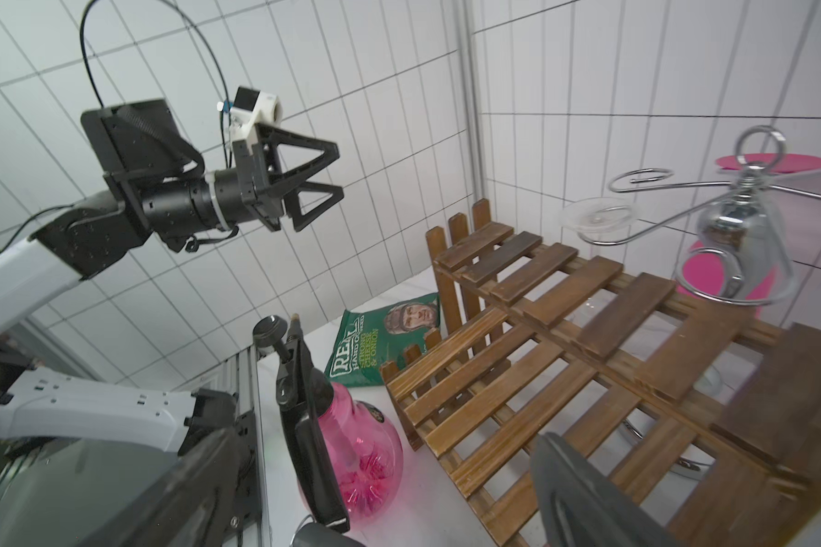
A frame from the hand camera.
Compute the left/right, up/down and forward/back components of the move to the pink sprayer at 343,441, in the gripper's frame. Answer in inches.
left: 2.1, down: 9.8, forward: 7.3
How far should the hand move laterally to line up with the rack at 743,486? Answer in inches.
right: 10.6
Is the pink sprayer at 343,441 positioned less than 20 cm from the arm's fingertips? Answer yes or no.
No
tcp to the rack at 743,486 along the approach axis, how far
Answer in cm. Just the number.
8.0
